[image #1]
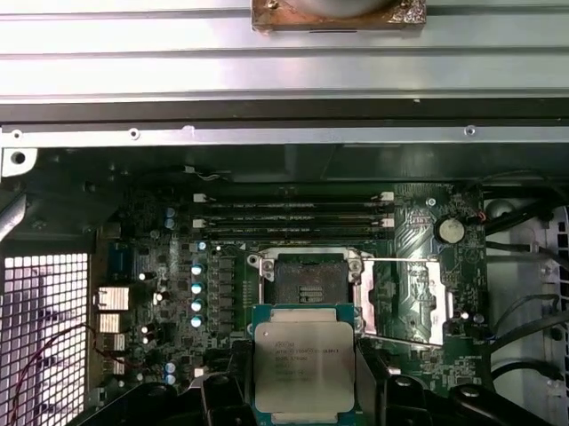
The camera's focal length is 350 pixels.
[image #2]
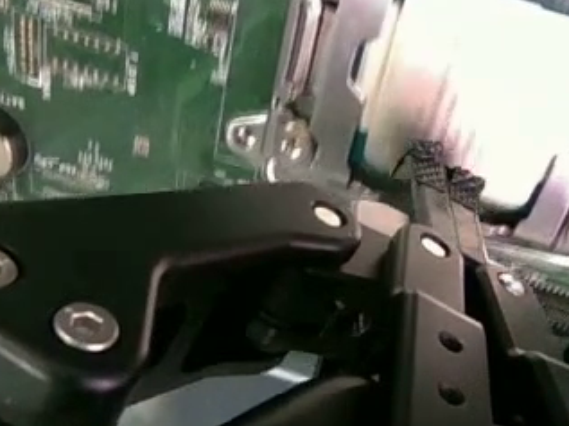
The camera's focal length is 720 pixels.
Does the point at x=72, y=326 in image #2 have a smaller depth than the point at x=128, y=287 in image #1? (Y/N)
Y

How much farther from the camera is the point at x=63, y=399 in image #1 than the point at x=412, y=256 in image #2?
11.8 cm

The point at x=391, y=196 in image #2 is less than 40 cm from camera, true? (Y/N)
Y

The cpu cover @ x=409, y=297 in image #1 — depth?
About 28.4 cm

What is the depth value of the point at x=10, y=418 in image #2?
About 7.1 cm

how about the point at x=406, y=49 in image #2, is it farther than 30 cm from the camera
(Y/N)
N

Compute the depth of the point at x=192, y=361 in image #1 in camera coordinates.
About 28.4 cm

